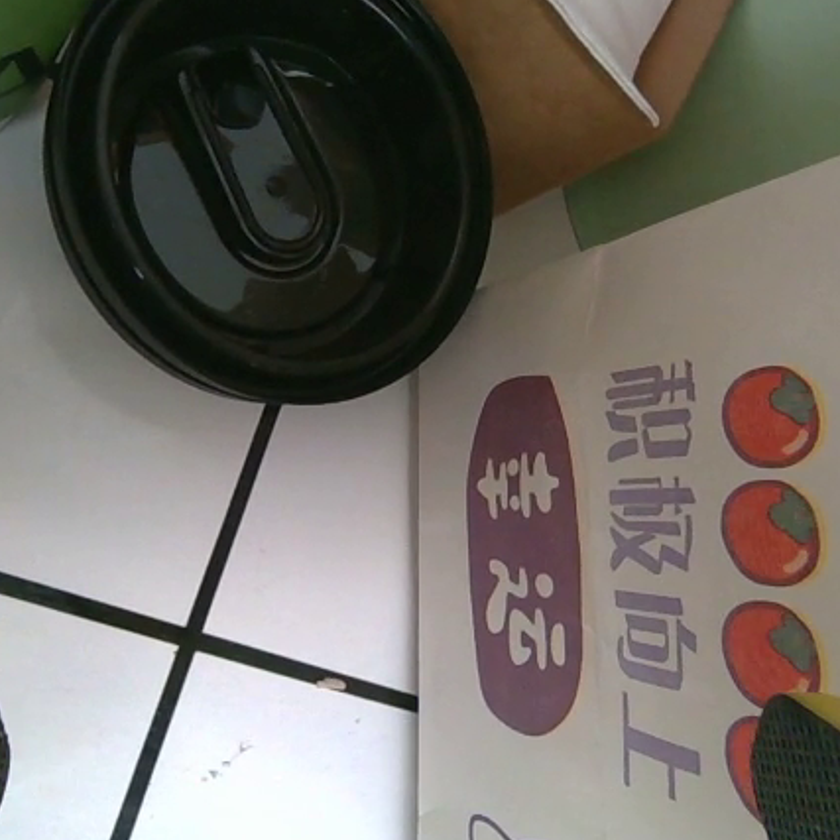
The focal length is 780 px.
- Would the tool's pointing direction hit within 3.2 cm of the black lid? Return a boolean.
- false
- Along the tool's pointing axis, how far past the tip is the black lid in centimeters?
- 10.1 cm
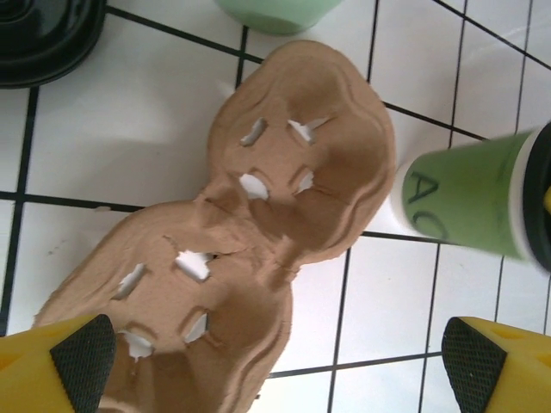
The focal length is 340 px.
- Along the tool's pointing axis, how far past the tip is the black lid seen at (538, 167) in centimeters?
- 8.8 cm
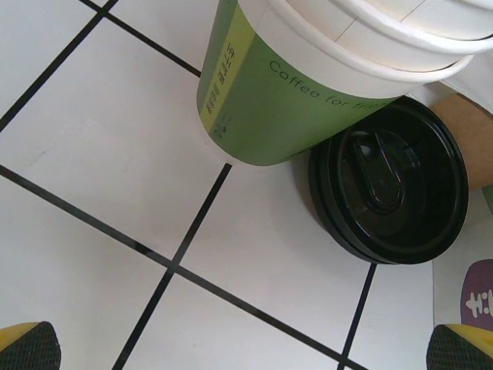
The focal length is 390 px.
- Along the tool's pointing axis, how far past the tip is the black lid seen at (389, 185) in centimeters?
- 12.6 cm
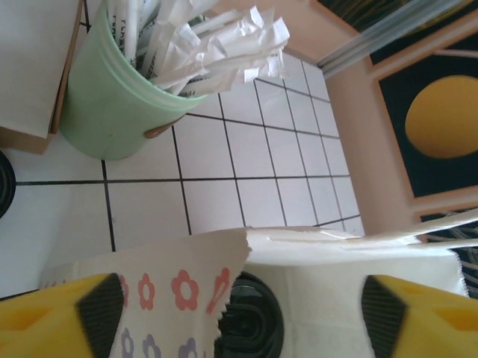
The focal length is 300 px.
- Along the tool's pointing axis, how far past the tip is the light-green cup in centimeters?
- 17.6 cm
